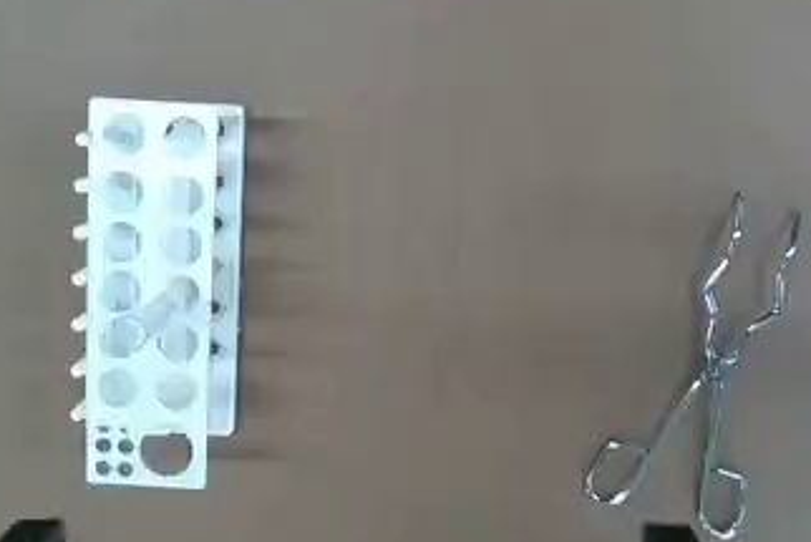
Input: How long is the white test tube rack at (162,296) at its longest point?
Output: ~21.9cm
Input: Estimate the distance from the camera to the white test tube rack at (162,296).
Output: ~55.1cm
